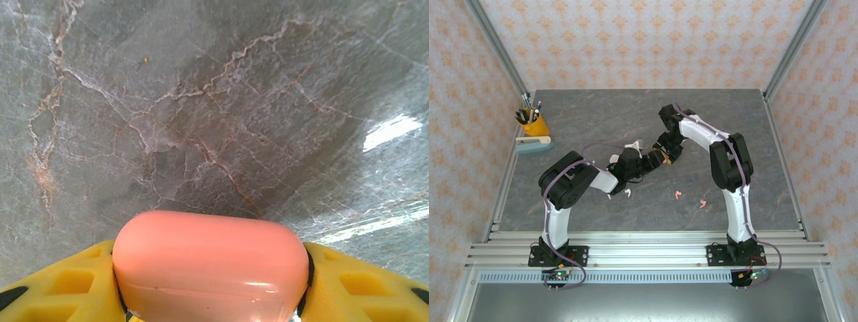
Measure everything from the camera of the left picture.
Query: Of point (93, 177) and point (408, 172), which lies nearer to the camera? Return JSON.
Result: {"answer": "point (408, 172)"}
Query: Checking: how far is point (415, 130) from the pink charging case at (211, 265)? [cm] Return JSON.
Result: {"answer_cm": 6.8}
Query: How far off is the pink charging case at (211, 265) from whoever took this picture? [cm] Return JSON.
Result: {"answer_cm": 6.8}
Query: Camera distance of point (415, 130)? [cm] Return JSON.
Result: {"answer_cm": 7.4}
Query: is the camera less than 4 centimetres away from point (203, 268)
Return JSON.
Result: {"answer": false}
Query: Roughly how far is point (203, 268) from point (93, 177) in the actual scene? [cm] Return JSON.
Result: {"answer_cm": 7.2}
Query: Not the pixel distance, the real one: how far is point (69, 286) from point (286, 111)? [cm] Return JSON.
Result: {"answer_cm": 7.6}
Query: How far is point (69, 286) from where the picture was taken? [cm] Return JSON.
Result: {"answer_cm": 6.7}
